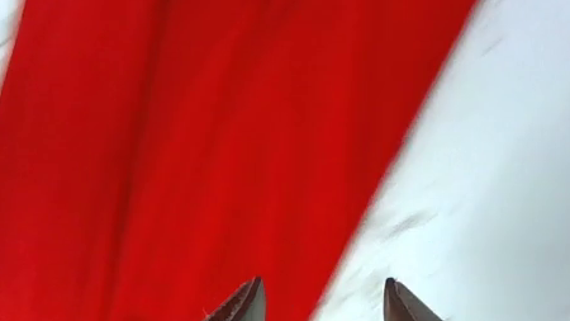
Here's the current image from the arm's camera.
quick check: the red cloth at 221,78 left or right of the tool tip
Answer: Left
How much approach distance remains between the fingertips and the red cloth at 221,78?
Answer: About 156 millimetres
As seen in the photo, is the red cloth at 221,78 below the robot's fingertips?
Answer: No
